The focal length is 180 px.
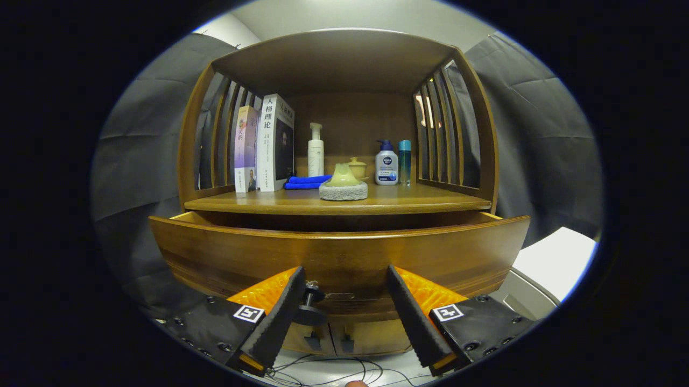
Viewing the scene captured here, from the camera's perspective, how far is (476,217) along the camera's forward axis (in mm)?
227

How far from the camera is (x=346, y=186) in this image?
0.247 m

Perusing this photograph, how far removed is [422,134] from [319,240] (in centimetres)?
52.3

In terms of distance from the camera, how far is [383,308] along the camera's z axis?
151mm

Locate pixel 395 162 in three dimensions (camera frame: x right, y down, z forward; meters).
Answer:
(0.128, -0.120, 0.454)

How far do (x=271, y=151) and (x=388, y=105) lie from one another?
42.9cm

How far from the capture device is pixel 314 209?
21.5 cm

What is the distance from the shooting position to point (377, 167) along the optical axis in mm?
465

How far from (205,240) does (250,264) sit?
2.44 inches

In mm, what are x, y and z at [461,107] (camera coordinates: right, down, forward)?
(850, -810, 940)

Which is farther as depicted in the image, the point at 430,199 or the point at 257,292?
the point at 430,199

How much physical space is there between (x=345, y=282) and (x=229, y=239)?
119 millimetres

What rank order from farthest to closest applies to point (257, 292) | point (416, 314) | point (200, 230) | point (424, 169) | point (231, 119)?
point (424, 169), point (231, 119), point (200, 230), point (257, 292), point (416, 314)

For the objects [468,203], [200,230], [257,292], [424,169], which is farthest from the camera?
[424,169]

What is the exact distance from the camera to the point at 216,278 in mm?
147

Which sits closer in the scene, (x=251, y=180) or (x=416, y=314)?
(x=416, y=314)

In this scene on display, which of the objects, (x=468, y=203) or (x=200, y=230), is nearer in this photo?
(x=200, y=230)

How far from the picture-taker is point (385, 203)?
0.228 meters

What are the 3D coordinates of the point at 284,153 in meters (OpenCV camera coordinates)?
(-0.166, -0.141, 0.423)

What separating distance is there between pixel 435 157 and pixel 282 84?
0.517 meters

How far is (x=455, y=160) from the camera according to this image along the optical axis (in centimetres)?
34.9

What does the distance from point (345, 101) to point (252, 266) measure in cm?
59.5

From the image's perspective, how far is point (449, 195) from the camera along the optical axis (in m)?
0.284
